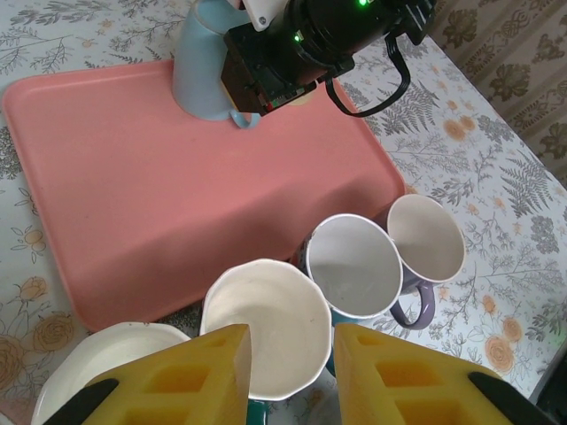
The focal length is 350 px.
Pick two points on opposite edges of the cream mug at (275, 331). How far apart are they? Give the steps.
Actual span ≈ 8.3 cm
Edge pixels: (228, 270), (313, 381)
Span in the image = √((313 − 228)² + (381 − 270)²) = 140 px
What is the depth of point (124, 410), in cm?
5.6
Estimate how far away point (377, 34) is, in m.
0.222
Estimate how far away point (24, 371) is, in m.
0.249
